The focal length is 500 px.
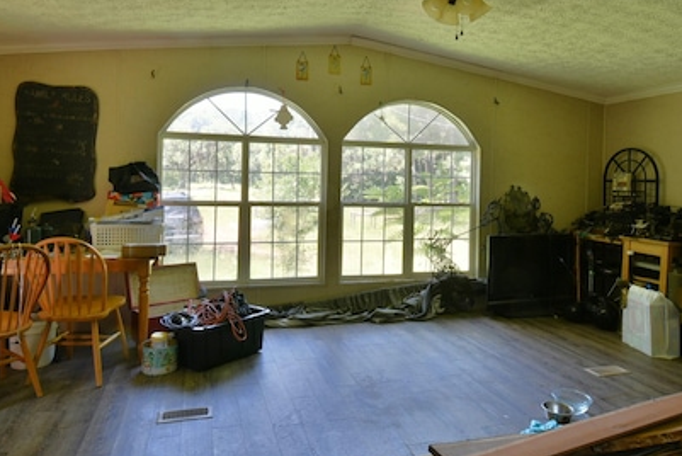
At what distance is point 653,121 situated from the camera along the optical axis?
495 cm

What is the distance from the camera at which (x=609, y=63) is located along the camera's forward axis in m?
4.33

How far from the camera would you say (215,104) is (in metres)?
4.57

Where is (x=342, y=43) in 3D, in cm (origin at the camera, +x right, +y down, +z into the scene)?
(1, -179, 474)

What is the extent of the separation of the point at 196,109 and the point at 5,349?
242 cm

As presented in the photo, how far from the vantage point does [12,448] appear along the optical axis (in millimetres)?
2425

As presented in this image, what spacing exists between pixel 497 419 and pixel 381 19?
3061 millimetres

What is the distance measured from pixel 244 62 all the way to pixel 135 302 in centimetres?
229

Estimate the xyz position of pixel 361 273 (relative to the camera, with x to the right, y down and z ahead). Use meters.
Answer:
(0.20, 0.44, 5.11)

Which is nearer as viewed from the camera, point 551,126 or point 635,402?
point 635,402

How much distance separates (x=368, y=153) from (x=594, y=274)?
8.16ft

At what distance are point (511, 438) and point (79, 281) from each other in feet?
8.46

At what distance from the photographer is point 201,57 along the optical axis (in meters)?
4.43

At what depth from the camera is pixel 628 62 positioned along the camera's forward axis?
4217 mm

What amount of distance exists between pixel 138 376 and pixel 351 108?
9.75 feet

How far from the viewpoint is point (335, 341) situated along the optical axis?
415 centimetres

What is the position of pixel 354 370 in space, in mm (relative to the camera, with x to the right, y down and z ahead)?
(89, 954, 3525)

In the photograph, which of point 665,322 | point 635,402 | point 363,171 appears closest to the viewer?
point 635,402

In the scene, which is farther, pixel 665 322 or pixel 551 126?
pixel 551 126

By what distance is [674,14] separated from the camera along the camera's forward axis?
3.16 meters

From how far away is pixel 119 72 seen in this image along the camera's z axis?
4250mm

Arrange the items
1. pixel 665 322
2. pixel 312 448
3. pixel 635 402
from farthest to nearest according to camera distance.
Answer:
pixel 665 322 > pixel 635 402 > pixel 312 448
